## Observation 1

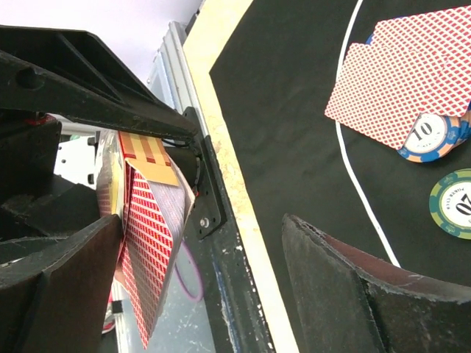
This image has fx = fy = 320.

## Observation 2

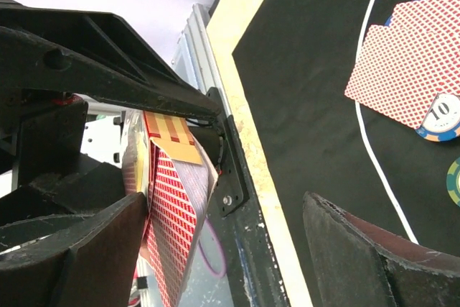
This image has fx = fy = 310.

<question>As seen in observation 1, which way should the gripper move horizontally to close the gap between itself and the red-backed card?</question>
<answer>Right</answer>
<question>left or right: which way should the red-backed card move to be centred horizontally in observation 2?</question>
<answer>Left</answer>
